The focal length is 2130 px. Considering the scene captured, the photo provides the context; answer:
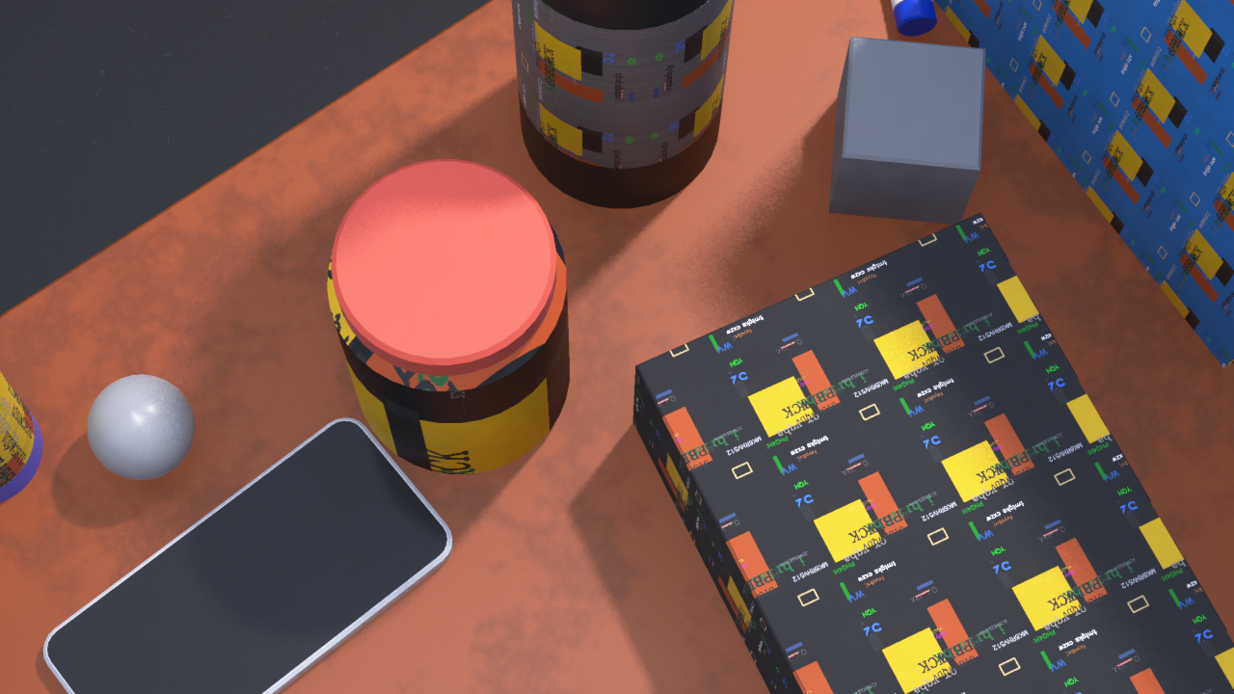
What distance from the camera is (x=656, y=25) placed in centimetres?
78.1

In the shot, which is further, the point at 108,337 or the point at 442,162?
the point at 108,337

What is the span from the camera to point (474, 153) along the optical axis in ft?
3.069

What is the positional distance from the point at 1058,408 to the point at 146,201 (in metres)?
0.953

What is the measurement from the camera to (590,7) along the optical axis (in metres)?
0.770

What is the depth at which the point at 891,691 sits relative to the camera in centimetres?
78.2

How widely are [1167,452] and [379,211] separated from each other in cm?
34.6

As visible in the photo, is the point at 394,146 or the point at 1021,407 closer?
the point at 1021,407

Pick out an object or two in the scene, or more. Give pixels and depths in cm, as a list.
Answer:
- jar [452, 315]: 77.2 cm
- cube [907, 130]: 87.8 cm

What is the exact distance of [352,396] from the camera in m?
0.894

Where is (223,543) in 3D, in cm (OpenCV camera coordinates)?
(-15.9, 7.9, 86.2)

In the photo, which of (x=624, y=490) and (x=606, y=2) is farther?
(x=624, y=490)

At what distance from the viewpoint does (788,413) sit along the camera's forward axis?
820mm

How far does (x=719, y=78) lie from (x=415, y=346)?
18.7 centimetres

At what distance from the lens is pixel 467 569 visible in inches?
34.16

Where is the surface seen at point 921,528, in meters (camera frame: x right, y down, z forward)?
(0.115, 0.069, 0.804)

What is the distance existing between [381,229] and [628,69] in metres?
0.113

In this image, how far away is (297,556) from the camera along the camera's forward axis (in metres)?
0.860
